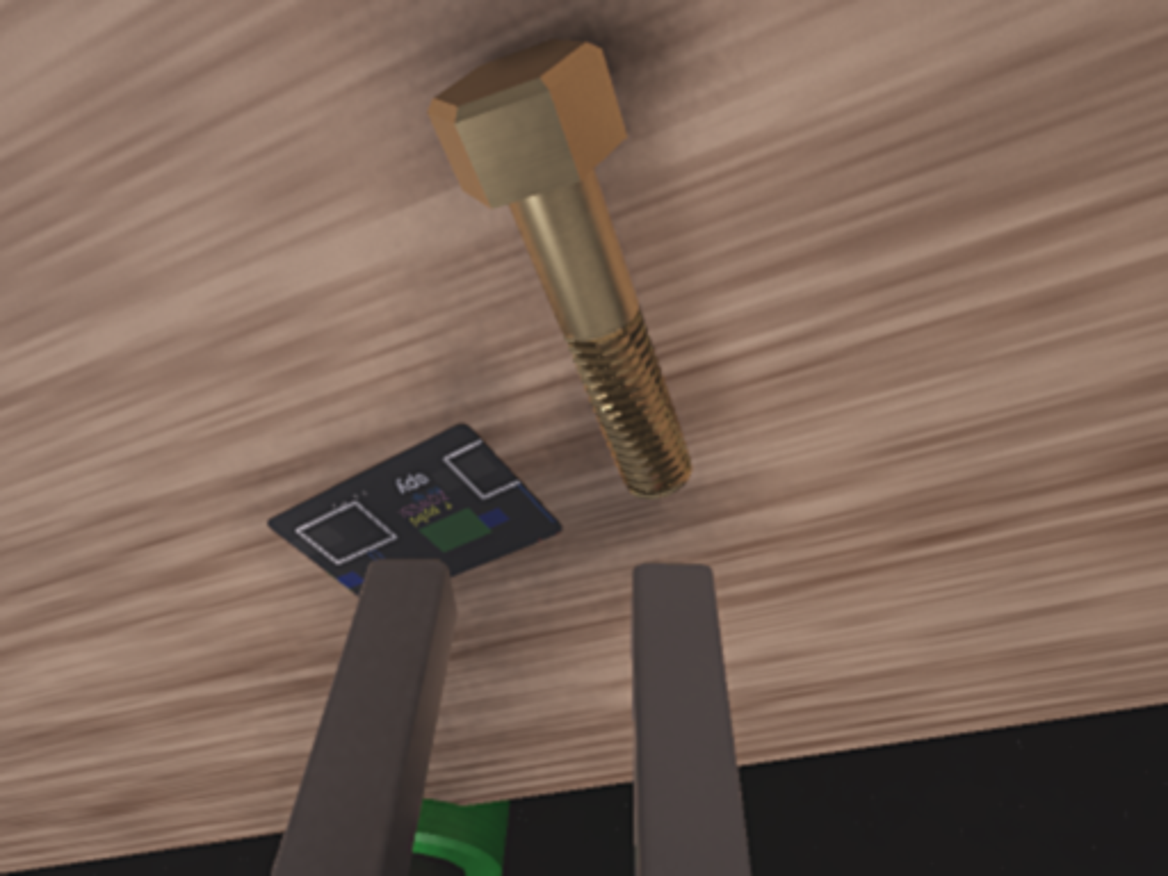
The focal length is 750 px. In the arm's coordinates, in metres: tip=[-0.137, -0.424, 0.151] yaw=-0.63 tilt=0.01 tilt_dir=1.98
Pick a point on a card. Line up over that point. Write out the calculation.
Card: pixel (420, 512)
Where the gripper would land: (569, 330)
Gap right in the image ≈ -0.053 m
Gap up in the image ≈ -0.084 m
Image right, in the arm's axes = (cos(yaw), sin(yaw)) = (cos(-0.63), sin(-0.63)) = (0.808, -0.589)
Image up, in the arm's axes = (-sin(yaw), cos(yaw)) = (0.589, 0.808)
Move = gap right × image right + gap up × image up = -0.053 × (0.808, -0.589) + (-0.084) × (0.589, 0.808) = (-0.092, -0.037) m
Goal = tip + move = (-0.137, -0.424) + (-0.092, -0.037) = (-0.229, -0.461) m
Distance to move = √((-0.092)² + (-0.037)²) = 0.099 m
Lined up before the move (within 0.02 m)? 0.099 ≥ 0.02, so no
